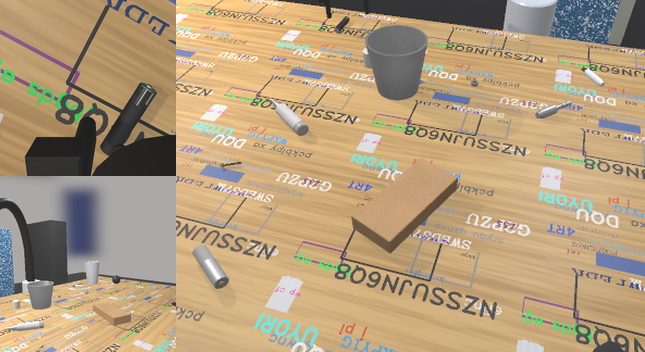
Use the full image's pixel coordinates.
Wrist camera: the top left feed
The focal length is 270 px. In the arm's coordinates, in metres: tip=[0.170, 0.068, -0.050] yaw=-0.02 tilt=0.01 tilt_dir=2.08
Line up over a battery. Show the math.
Battery: at (128, 117)
Going straight down, the gripper lands at: (149, 113)
Offset right in the image ≈ -0.011 m
Offset up in the image ≈ 0.002 m
Image right, in the arm's axes = (cos(yaw), sin(yaw)) = (cos(-0.02), sin(-0.02)) = (1.000, -0.020)
Image up, in the arm's axes = (-sin(yaw), cos(yaw)) = (0.020, 1.000)
Move = offset right × image right + offset up × image up = -0.011 × (1.000, -0.020) + 0.002 × (0.020, 1.000) = (-0.011, 0.002) m
Target = tip + move = (0.170, 0.068) + (-0.011, 0.002) = (0.159, 0.070) m
Distance to move = √((-0.011)² + 0.002²) = 0.011 m
Lined up already (within 0.02 m)? 0.011 < 0.02, so yes
